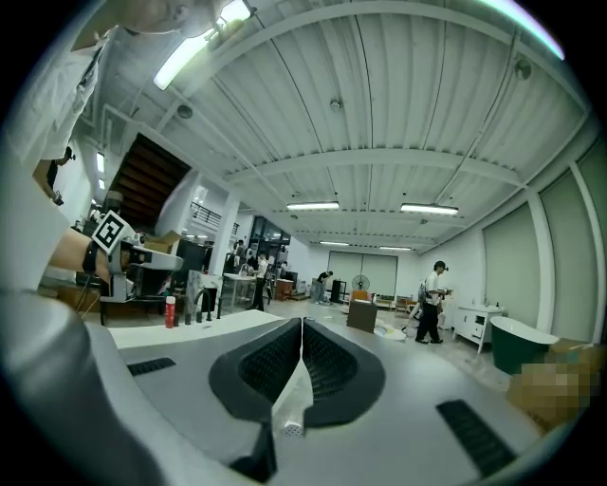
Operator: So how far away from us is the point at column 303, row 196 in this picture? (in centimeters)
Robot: about 333.3 cm
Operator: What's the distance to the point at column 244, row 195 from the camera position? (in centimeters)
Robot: about 326.4 cm
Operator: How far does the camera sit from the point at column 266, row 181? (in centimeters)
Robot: about 256.3 cm
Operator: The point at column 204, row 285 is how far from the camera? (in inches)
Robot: about 78.9 in
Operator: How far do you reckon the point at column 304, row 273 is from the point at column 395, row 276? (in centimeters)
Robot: about 359.5 cm
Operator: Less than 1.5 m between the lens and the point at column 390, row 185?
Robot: no
